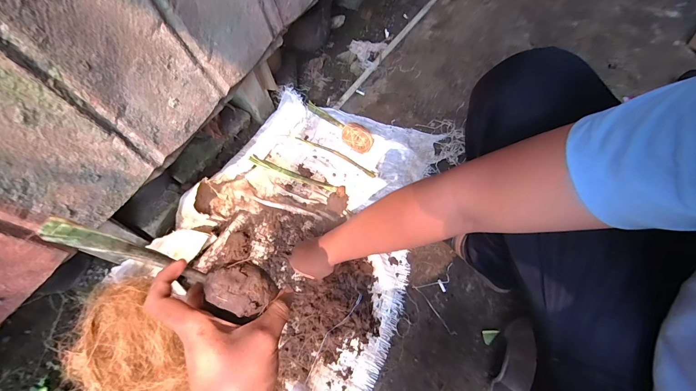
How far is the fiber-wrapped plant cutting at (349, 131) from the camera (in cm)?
89.8
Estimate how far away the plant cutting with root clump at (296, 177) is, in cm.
83.4
